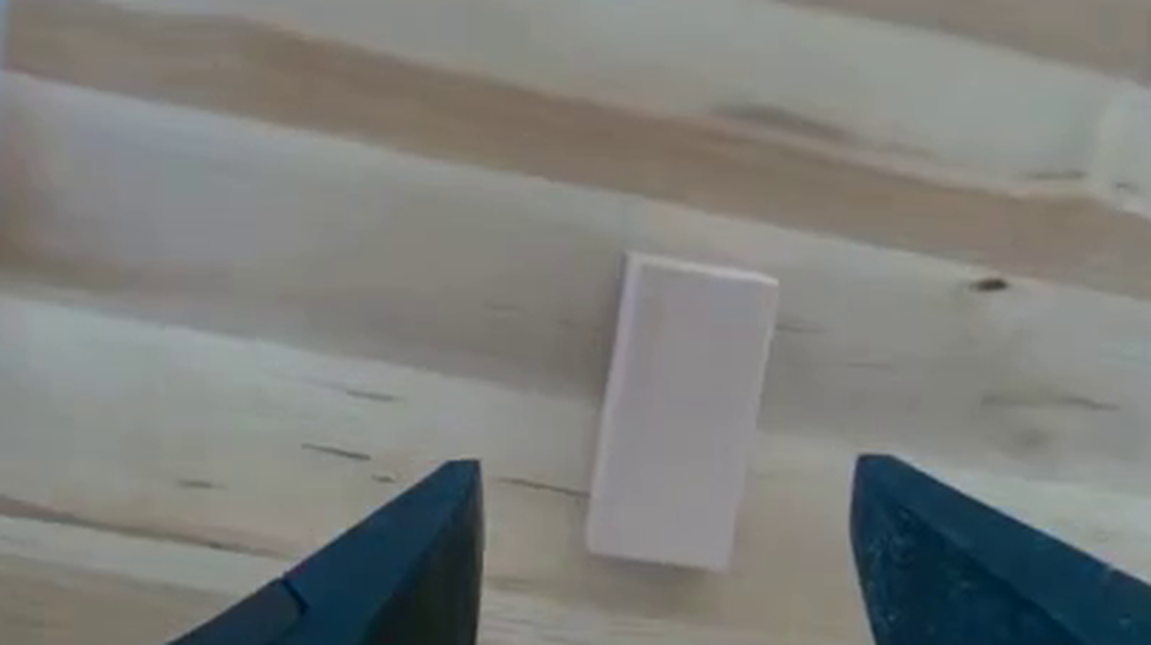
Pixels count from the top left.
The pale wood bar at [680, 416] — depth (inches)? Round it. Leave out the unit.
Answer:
8
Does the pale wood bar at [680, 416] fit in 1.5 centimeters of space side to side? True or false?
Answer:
False.
